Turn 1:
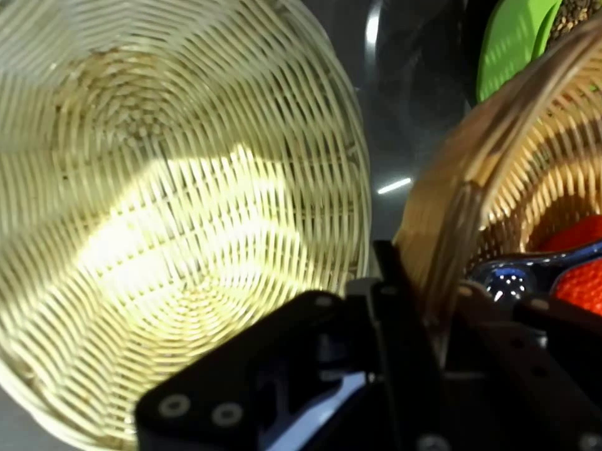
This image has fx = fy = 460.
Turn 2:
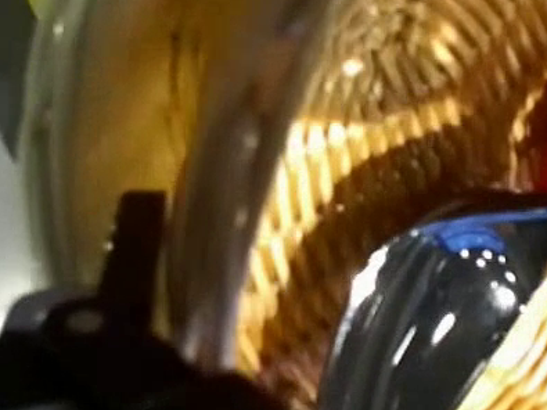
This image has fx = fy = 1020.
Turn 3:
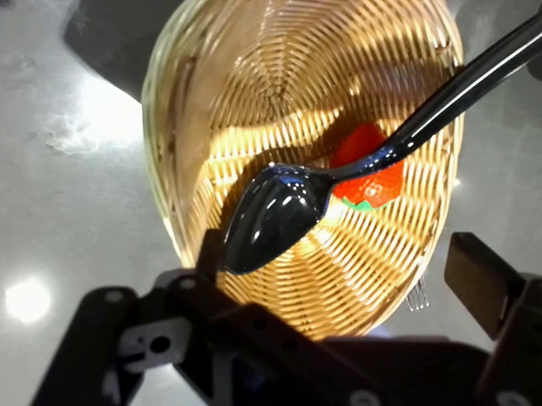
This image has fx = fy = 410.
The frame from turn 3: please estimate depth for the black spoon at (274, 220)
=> Roughly 245 millimeters.
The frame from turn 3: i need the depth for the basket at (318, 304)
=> The camera is 301 millimeters from the basket at (318, 304).
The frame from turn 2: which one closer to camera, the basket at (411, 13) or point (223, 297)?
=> The nearer one is point (223, 297).
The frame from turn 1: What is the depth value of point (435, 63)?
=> 340 millimeters or so.
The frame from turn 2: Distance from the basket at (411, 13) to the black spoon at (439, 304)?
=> Around 72 millimeters, point to point.
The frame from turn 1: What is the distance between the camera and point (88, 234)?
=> It's 234 millimeters away.
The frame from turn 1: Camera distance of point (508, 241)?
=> It's 207 millimeters away.
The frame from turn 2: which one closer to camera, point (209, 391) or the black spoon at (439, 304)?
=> Point (209, 391) is closest.
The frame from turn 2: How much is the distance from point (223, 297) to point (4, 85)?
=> About 126 millimeters apart.
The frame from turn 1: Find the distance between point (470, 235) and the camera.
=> 112 millimeters.
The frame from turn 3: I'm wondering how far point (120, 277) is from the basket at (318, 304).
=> Best guess: 164 millimeters.
